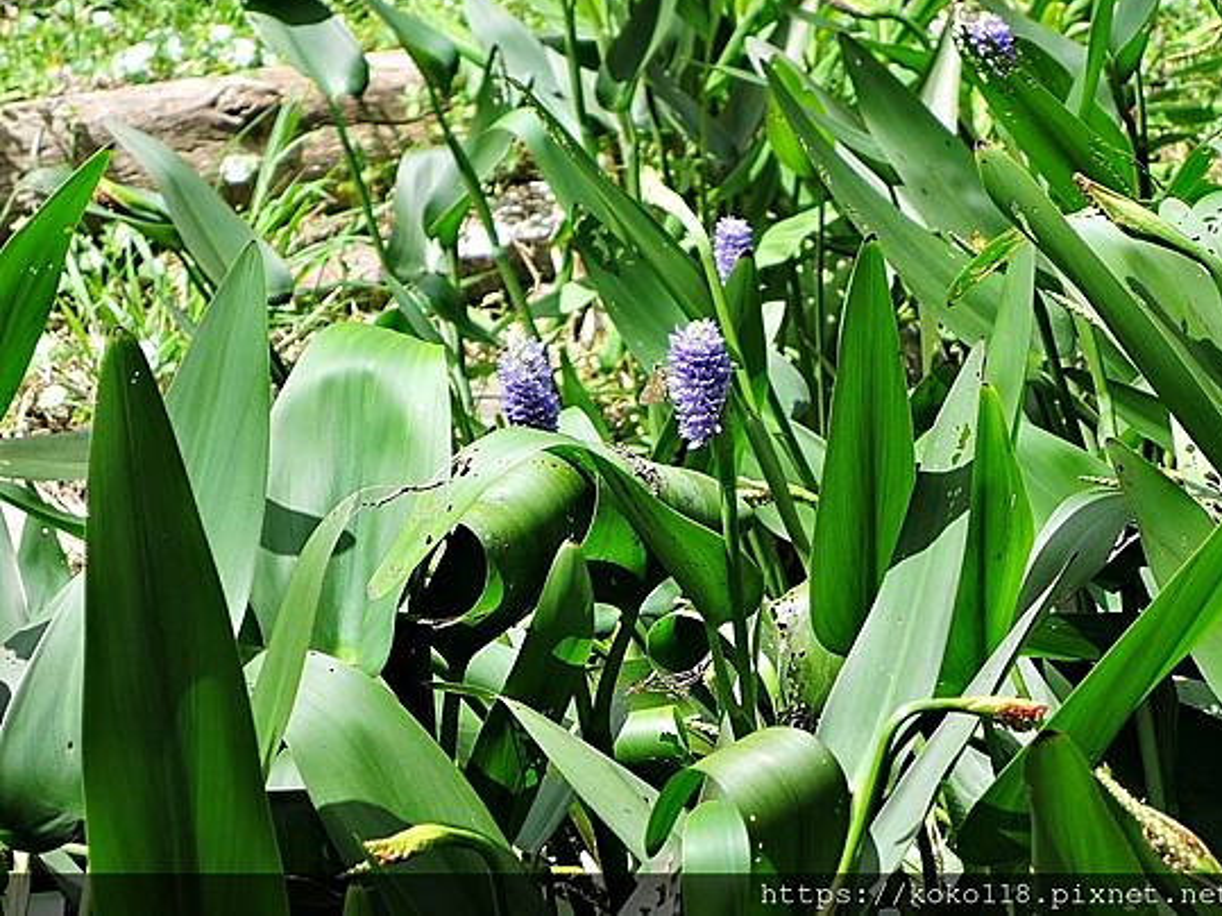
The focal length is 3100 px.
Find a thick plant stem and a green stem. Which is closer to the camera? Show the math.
Thick plant stem: at (486, 221), depth ~ 244.6 cm
Green stem: at (753, 411), depth ~ 194.2 cm
Comparison: 194.2 < 244.6
Closer: green stem
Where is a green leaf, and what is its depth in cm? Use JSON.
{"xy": [912, 590], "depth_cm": 161.3}
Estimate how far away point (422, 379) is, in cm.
180.1
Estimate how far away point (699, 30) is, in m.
3.226
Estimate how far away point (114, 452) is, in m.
1.344
